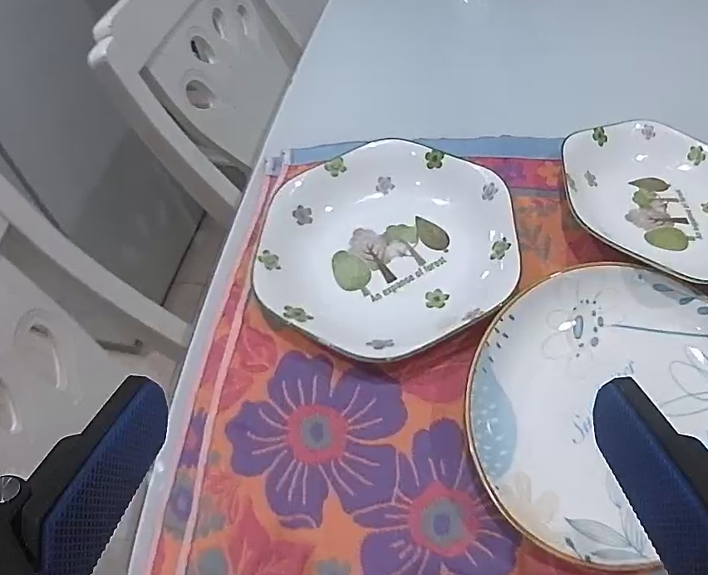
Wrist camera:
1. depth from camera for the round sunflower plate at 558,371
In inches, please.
12.1 inches
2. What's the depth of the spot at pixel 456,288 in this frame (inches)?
14.0 inches
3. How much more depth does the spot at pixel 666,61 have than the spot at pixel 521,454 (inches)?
8.4 inches
